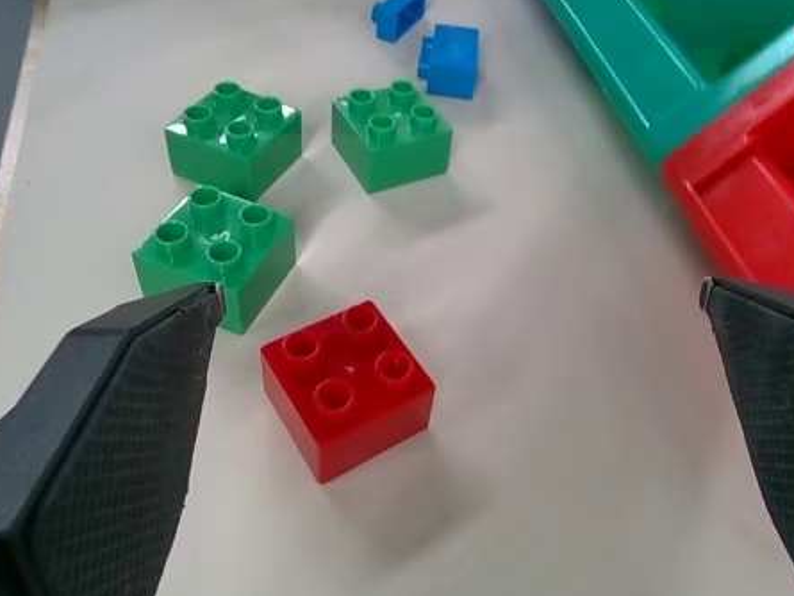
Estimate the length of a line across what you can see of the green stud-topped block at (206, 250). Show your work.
True size ≈ 3.8 cm
Opposite edges: (155, 228), (281, 282)
Apparent size = √((281 - 155)² + (282 - 228)²) = 137 px
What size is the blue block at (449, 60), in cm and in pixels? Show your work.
True size ≈ 2.5 cm
Opposite edges: (419, 57), (477, 64)
Apparent size = √((477 - 419)² + (64 - 57)²) = 58 px
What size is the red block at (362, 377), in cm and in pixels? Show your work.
True size ≈ 3.5 cm
Opposite edges: (284, 420), (409, 352)
Apparent size = √((409 - 284)² + (420 - 352)²) = 142 px
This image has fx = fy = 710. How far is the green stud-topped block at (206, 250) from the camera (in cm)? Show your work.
Depth = focal length × true size / apparent size = 710 × 3.8 / 137 = 19.7 cm
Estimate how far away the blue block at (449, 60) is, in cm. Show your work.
Depth = focal length × true size / apparent size = 710 × 2.5 / 58 = 30.6 cm
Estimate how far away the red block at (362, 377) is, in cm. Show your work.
Depth = focal length × true size / apparent size = 710 × 3.5 / 142 = 17.5 cm
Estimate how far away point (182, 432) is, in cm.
8.6
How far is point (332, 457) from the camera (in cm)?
16.4
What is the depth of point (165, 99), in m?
0.270
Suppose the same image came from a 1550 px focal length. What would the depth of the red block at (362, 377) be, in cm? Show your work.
Depth = focal length × true size / apparent size = 1550 × 3.5 / 142 = 38.2 cm
